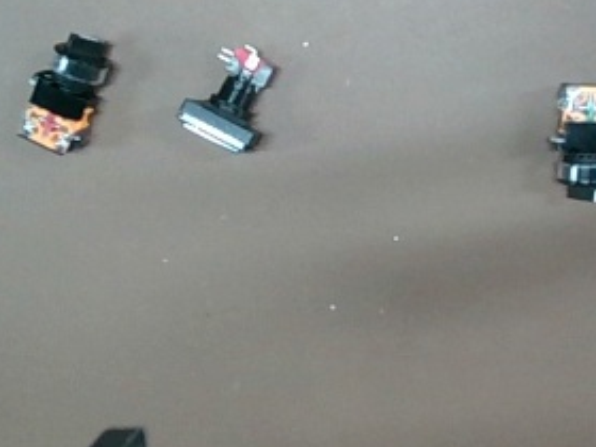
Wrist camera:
sensor-to-pixel (x=522, y=424) distance - 58.2 centimeters
nearer of pixel (x=13, y=211) and pixel (x=520, y=56) - pixel (x=520, y=56)
pixel (x=103, y=107) distance from viewpoint - 58.0 centimeters
viewer distance to pixel (x=15, y=79) - 58.7 centimeters
viewer distance to pixel (x=169, y=1) - 55.4 centimeters
pixel (x=11, y=64) camera depth - 58.5 centimeters
